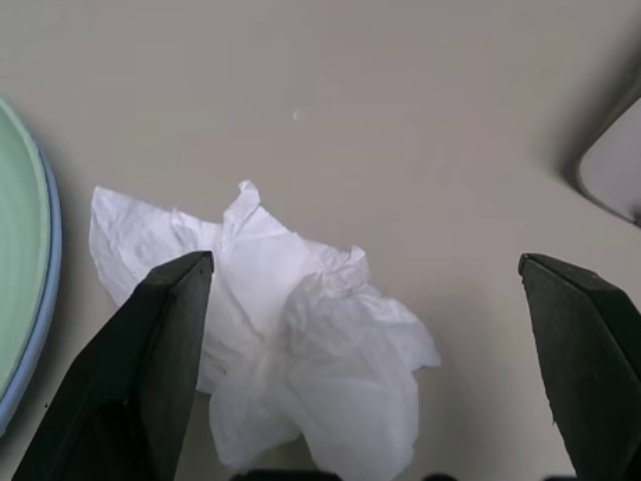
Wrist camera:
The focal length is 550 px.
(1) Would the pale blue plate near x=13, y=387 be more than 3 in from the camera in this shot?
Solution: yes
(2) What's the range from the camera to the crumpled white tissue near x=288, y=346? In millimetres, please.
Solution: 134 mm or so.
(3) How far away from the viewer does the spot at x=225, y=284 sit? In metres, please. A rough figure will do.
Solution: Depth: 0.14 m.
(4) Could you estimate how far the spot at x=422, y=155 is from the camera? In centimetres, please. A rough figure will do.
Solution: 20 cm from the camera.
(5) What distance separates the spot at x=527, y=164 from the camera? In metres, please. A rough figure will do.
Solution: Approximately 0.20 m.
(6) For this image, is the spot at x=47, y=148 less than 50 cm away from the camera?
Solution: yes
